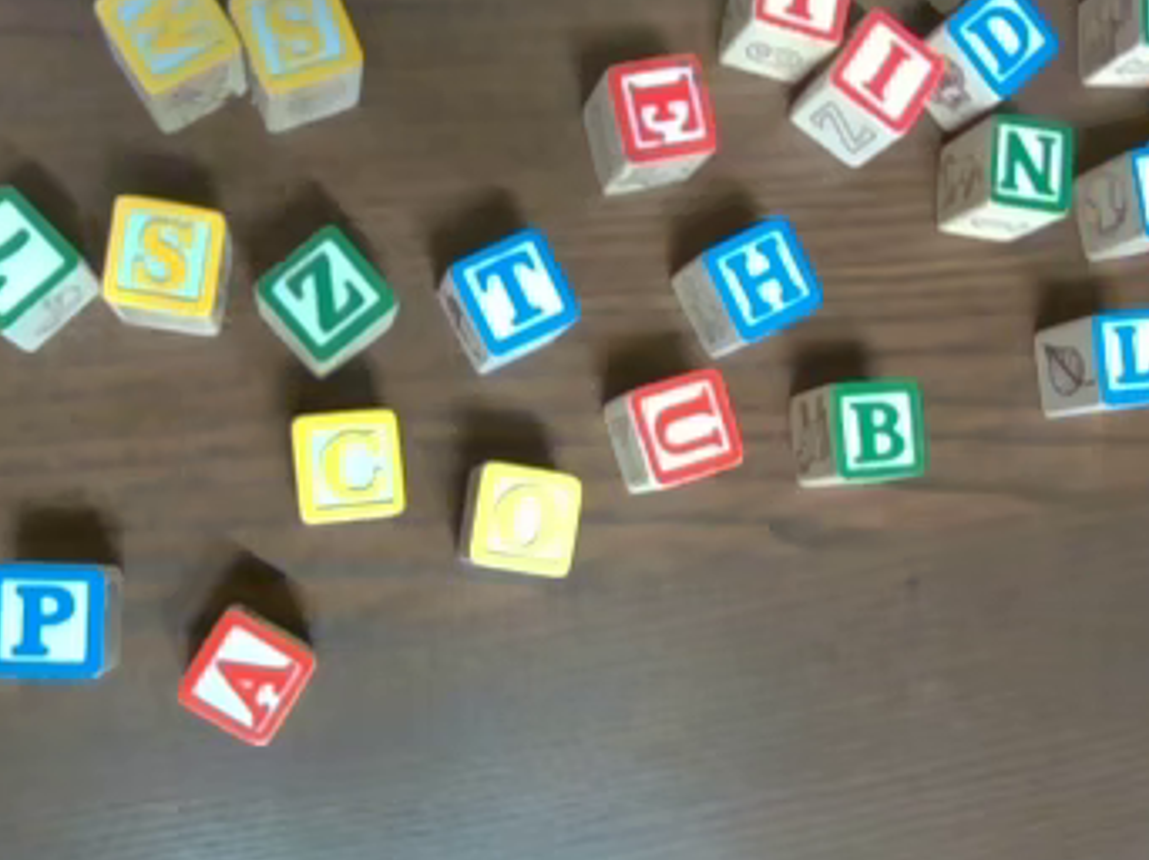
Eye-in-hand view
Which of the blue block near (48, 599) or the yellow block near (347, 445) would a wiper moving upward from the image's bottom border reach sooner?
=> the blue block
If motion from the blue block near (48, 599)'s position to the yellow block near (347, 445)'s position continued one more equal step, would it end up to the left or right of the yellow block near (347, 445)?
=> right
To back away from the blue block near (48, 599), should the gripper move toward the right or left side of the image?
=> right
